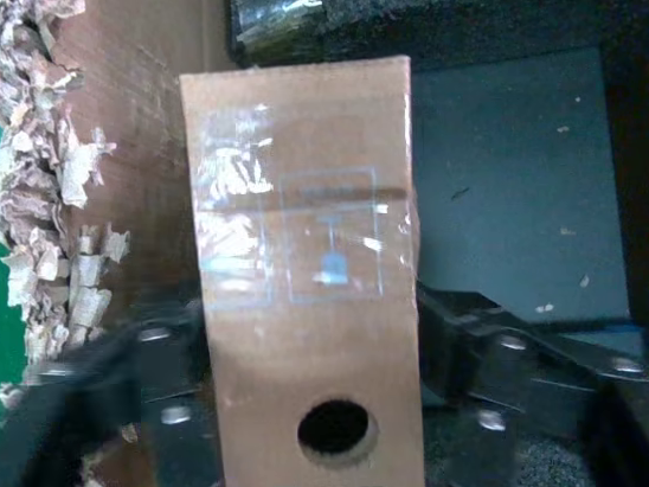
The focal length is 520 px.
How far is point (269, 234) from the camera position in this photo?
0.126m

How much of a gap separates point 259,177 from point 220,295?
3.1 centimetres

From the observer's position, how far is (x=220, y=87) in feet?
0.401

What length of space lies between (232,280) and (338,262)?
26 mm

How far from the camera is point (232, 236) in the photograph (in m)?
0.126

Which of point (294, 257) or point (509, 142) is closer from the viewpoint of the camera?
point (294, 257)

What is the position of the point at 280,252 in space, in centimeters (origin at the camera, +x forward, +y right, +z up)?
(12.7, -1.1, -0.2)

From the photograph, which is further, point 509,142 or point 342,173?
point 509,142

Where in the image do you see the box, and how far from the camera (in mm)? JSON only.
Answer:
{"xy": [307, 287], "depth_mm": 128}

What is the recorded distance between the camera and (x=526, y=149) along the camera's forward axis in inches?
11.82

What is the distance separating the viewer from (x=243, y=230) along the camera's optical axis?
126 millimetres

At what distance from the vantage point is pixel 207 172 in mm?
124

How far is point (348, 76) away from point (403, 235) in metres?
0.040

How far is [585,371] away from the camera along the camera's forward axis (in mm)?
110

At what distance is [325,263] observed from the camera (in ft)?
0.418

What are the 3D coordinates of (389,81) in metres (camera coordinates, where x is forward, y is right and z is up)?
(0.124, 0.015, 0.038)

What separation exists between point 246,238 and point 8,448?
2.65 inches
